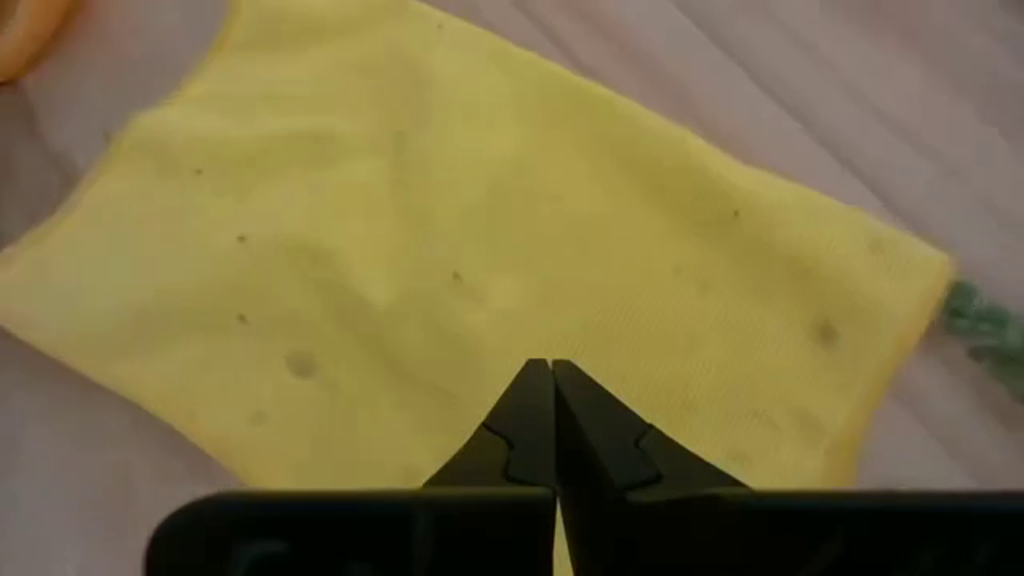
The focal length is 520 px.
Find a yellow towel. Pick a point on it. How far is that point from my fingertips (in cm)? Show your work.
Where the fingertips would meet: pixel (560, 379), depth ≈ 10.9 cm
Yellow towel: pixel (392, 215), depth ≈ 19.4 cm
Ahead = object depth - fingertip depth = 19.4 - 10.9 = 8.5 cm
Right of the fingertips ≈ -5.4 cm
Down from the fingertips ≈ -4.6 cm
Distance = √(ahead² + right² + down²) = √(8.5² + (-5.4)² + (-4.6)²) = 11.1 cm
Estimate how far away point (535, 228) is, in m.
0.19
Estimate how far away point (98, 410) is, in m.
0.18
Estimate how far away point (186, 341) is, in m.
0.18
